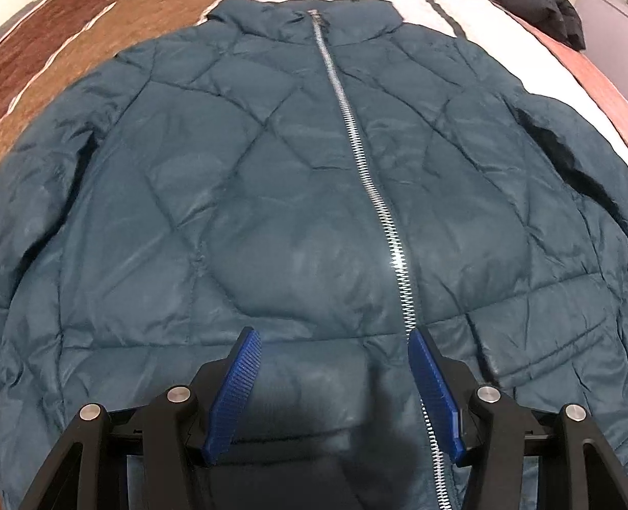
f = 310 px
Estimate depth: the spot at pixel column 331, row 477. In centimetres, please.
11.6 cm
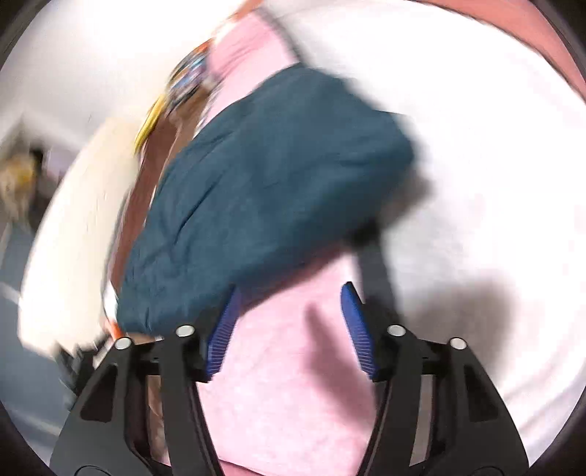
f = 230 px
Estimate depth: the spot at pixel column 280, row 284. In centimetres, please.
20.2 cm
